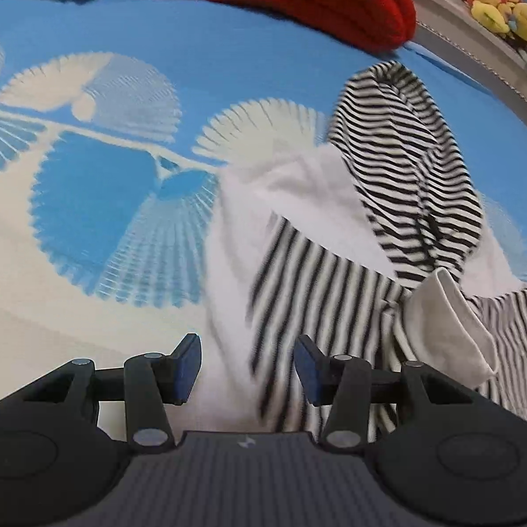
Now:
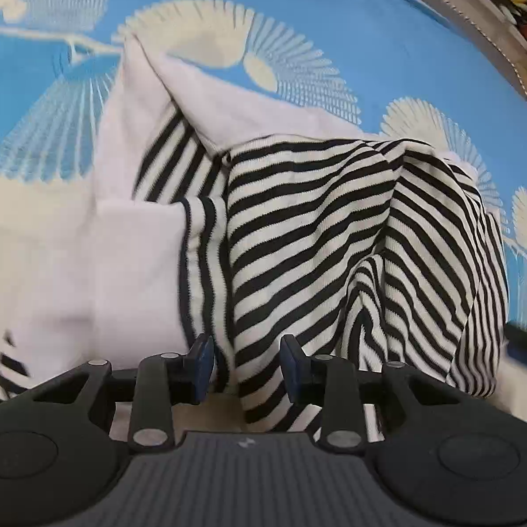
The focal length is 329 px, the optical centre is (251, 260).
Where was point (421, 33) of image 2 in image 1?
[456, 104]
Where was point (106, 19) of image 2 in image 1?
[183, 128]
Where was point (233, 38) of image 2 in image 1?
[304, 148]
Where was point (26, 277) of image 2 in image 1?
hidden
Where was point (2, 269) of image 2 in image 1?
hidden
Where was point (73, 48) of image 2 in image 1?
[158, 162]
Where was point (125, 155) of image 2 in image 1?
[235, 287]
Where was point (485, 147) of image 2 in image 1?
[520, 217]
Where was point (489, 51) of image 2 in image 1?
[514, 103]
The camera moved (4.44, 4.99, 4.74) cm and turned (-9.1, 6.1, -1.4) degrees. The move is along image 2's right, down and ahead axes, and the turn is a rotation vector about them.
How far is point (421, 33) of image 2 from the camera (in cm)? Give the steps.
Match in image 1: (456, 104)
Lens distortion: too large to triangulate
Depth ≈ 46.5 cm
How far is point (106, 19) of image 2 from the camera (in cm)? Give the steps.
Match in image 1: (183, 128)
Lens distortion: too large to triangulate
Depth ≈ 24.0 cm
